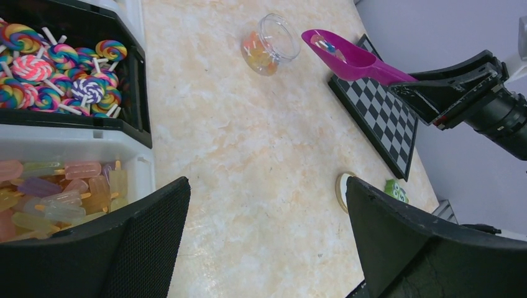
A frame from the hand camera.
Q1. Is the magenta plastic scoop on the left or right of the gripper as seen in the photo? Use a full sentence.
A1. Horizontally, the magenta plastic scoop is offset from the gripper to the right.

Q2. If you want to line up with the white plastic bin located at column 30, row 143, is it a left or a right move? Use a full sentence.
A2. In this image, the white plastic bin located at column 30, row 143 sits on the gripper's left.

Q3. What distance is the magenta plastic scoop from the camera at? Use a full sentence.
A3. Measured from the camera, the magenta plastic scoop is 401 millimeters away.

